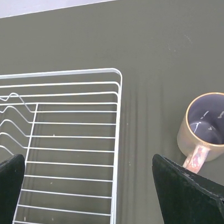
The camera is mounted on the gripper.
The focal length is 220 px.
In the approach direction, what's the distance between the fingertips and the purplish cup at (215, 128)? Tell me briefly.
18.1 cm ahead.
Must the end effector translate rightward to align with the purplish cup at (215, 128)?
Yes
